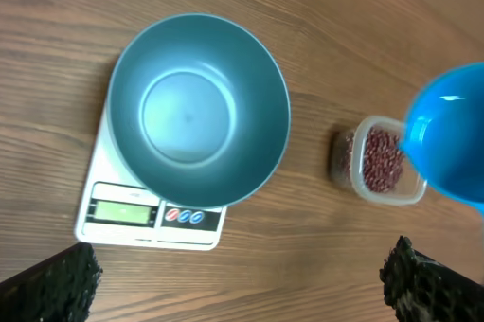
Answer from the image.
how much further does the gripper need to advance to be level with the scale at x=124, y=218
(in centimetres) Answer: The gripper's remaining advance to be level with the scale at x=124, y=218 is 17.9 centimetres.
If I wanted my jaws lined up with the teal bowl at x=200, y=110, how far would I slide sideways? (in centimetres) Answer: The left/right displacement of the teal bowl at x=200, y=110 relative to the tool tip is 5.1 centimetres to the left.
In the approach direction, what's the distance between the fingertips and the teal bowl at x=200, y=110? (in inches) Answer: The fingertips would draw even with the teal bowl at x=200, y=110 after a forward move of 9.7 inches.
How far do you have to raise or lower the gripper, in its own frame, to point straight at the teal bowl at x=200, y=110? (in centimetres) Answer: The TCP, moving up or down in the tool frame to center on the teal bowl at x=200, y=110, needs to go 3.2 centimetres down.
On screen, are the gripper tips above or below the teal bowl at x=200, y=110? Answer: In the shot, the gripper tips are below the teal bowl at x=200, y=110.
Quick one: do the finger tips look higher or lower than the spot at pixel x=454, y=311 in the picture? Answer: In the picture, the finger tips appear higher than the spot at pixel x=454, y=311.
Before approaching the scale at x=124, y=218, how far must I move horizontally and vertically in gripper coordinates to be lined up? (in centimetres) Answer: In the gripper's frame, pointing the fingers straight at the scale at x=124, y=218 calls for a shift of 12.5 centimetres to the left and 12.4 centimetres down.
